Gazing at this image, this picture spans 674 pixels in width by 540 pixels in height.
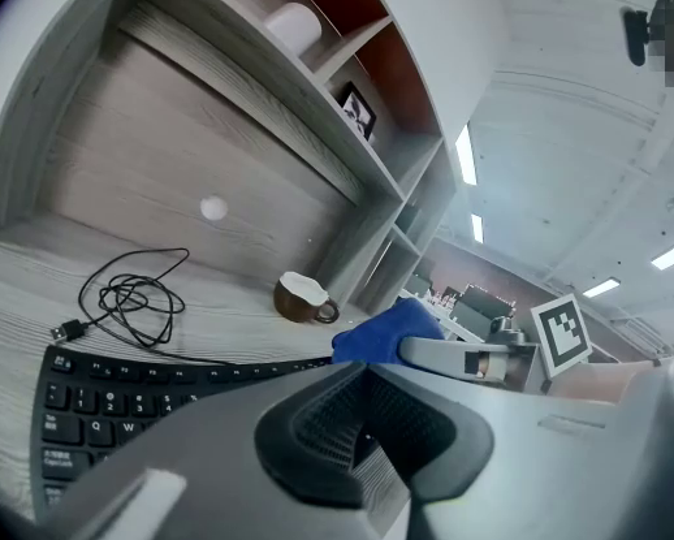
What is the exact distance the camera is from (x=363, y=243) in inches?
18.61

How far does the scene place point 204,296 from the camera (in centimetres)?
27.6

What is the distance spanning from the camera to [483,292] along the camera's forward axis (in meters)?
2.055

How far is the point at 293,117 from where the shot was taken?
1.009 feet

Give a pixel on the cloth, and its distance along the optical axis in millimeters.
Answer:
(385, 333), 195 millimeters

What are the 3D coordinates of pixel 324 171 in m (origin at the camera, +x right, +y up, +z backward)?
(-0.031, 0.218, -0.407)

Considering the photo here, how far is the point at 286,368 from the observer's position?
196mm

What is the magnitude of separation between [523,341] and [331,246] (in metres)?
0.470

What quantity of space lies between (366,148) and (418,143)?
255 millimetres

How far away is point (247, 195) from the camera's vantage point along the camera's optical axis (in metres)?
0.355

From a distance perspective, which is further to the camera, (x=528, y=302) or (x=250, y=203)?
(x=528, y=302)

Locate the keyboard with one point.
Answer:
[91, 393]

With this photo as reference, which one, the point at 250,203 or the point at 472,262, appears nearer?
the point at 250,203

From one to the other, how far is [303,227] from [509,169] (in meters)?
3.019

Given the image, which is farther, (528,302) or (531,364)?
(528,302)

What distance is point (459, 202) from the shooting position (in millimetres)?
3457

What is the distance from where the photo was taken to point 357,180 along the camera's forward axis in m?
0.466

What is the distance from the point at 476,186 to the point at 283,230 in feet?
11.780

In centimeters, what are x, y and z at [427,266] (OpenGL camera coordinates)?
(136.7, 5.9, -277.1)
